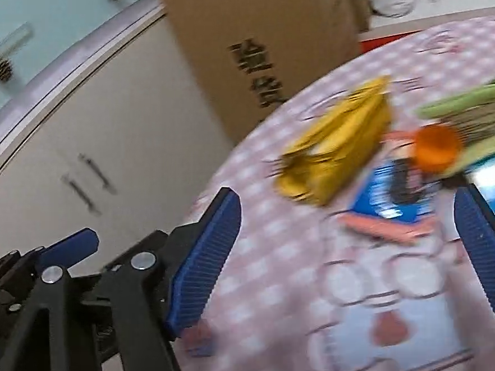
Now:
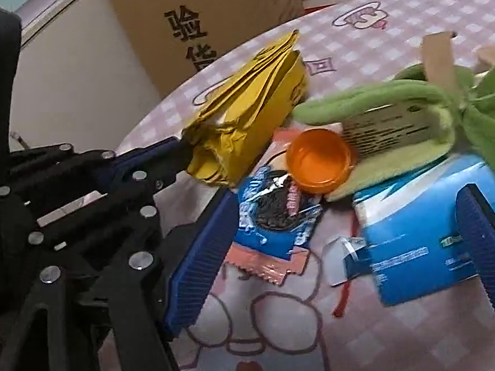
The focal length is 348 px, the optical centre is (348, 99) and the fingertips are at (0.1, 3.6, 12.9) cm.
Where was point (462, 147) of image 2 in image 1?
out of view
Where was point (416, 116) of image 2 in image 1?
out of view
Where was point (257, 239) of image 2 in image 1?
[391, 211]
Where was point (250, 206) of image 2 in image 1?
[383, 187]
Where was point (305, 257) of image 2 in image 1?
[429, 222]
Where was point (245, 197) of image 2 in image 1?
[376, 181]
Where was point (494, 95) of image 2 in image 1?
out of view
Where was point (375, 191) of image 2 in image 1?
[479, 165]
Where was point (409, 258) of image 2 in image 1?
out of view
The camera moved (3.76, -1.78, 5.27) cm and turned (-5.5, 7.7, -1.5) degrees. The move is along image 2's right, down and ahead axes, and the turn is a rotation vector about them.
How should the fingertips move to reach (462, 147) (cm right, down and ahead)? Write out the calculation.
In image 1: out of view, so can't triangulate
Estimated depth ≈ 13.7 cm
Right of the camera ≈ 4.7 cm
Down from the camera ≈ 2.0 cm
Offset = (right, down, depth) - fingertips = (4.7, 2.0, 13.7) - (0.1, 3.6, 12.9) = (4.6, -1.6, 0.8) cm
Is that point where the fingertips would close? maybe
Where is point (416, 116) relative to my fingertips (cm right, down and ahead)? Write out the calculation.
In image 1: out of view, so can't triangulate
Estimated depth ≈ 15.7 cm
Right of the camera = (x - centre x) × depth / focal length = (416 - 348) × 15.7 / 348 = 3.1 cm
Down from the camera = (y - centre y) × depth / focal length = (116 - 99) × 15.7 / 348 = 0.8 cm
Offset = (right, down, depth) - fingertips = (3.1, 0.8, 15.7) - (0.1, 3.6, 12.9) = (3.0, -2.8, 2.8) cm
Is that point where the fingertips would close? no
